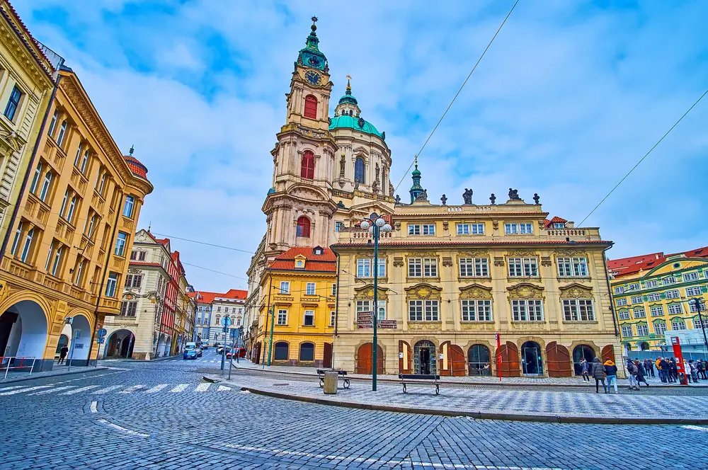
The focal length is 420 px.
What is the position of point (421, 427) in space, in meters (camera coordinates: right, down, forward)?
(1.48, 4.22, 9.30)

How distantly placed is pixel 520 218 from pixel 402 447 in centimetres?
3101

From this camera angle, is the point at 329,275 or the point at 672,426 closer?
the point at 672,426

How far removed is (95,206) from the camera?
92.9 ft

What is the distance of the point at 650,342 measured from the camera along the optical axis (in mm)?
63688

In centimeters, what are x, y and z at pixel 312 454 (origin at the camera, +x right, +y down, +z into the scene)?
(-63, 336, 649)

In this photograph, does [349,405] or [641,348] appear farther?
[641,348]

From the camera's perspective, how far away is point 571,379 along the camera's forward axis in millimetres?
29062

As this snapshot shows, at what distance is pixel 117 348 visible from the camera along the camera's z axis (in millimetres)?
51156

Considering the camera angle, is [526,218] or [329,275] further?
[329,275]

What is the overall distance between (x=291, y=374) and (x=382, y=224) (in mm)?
15676

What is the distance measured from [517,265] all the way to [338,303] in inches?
569

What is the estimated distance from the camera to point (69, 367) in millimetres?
25609

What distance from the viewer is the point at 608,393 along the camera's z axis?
18.1 meters

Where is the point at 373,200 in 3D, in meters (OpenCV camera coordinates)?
(3.32, -5.86, 72.31)

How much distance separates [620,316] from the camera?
70625mm

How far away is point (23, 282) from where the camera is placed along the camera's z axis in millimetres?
20359

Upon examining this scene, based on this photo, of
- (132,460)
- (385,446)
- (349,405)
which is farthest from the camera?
(349,405)

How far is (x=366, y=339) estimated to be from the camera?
3272 centimetres

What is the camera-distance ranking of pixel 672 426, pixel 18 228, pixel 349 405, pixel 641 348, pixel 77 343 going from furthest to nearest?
pixel 641 348 → pixel 77 343 → pixel 18 228 → pixel 349 405 → pixel 672 426

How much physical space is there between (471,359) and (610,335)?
405 inches

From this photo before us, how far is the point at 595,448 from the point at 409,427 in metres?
3.53

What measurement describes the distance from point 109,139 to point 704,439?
1277 inches
